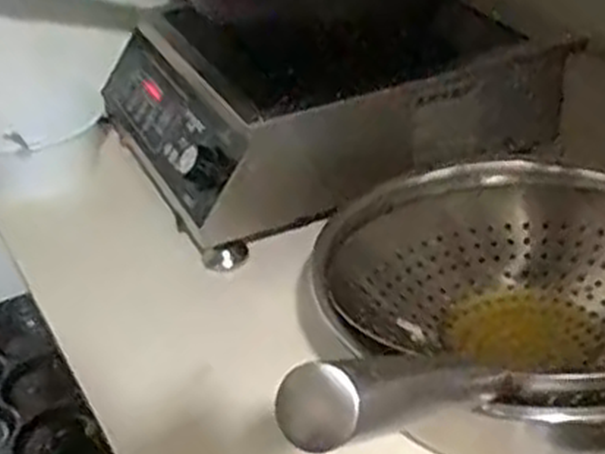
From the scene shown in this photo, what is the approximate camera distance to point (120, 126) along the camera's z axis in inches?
40.94

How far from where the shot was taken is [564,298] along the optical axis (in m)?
0.727

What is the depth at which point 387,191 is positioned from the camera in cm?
74.3

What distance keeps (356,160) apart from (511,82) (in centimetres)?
17.6

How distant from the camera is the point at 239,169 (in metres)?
0.812

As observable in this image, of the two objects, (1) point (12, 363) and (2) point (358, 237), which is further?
(1) point (12, 363)

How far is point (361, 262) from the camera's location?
0.721 meters

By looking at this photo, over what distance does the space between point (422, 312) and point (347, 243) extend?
81mm

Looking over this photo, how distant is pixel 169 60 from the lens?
0.963 m

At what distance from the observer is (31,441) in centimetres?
106.9

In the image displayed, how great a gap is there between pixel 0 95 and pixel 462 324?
0.673 m

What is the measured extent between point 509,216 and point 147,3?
47.1 centimetres

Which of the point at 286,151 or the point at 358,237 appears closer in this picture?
the point at 358,237

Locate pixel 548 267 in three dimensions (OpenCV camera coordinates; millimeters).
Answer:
(206, 34, 749)

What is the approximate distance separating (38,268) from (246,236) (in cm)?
38.5

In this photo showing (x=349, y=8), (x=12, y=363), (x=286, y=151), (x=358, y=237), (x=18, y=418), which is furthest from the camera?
(x=12, y=363)

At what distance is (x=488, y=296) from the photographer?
2.426 ft

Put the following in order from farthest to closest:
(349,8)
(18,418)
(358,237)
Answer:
(18,418) → (349,8) → (358,237)

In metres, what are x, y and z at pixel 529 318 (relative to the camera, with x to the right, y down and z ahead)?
(0.183, 0.074, 0.720)

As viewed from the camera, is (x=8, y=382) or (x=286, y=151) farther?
(x=8, y=382)

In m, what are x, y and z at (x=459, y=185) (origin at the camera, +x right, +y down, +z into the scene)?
(0.133, -0.036, 0.766)

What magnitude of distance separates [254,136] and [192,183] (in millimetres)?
95

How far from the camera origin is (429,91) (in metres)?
0.855
